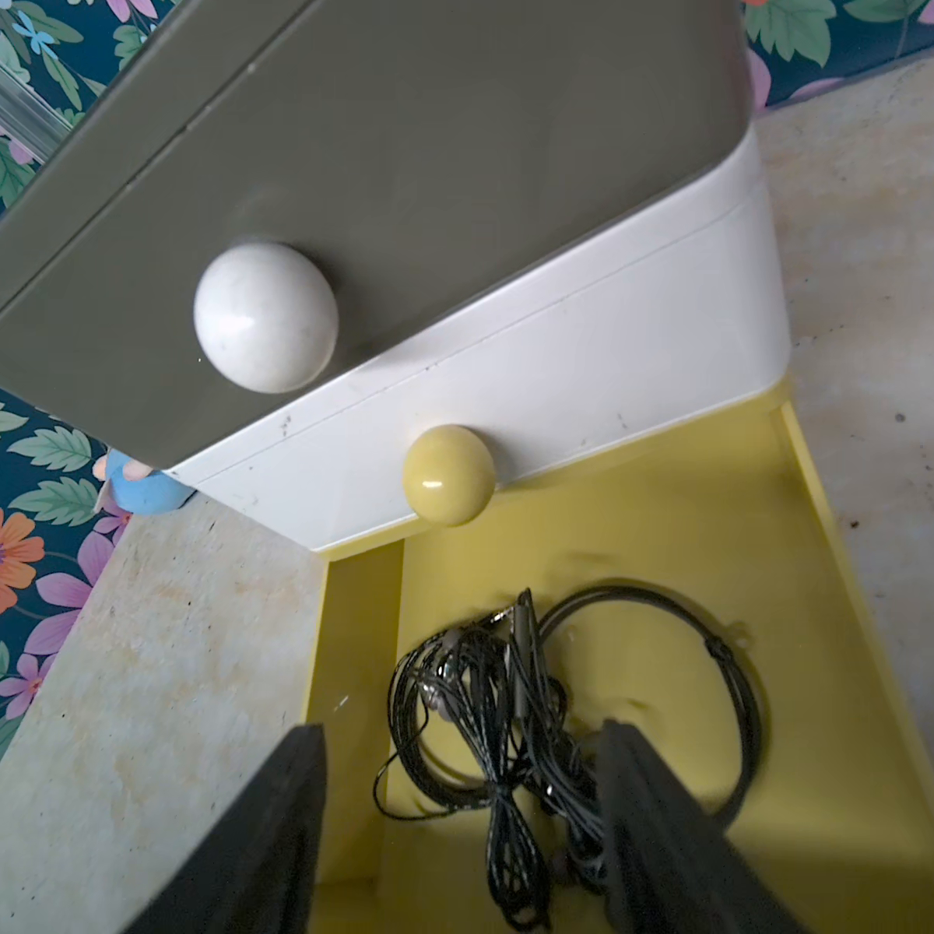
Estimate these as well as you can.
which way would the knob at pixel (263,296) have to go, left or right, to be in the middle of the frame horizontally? right
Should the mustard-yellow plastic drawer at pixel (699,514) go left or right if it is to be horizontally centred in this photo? left
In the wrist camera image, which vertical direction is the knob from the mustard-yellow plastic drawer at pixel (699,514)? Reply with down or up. up
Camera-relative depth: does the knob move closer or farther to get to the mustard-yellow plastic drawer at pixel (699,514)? farther
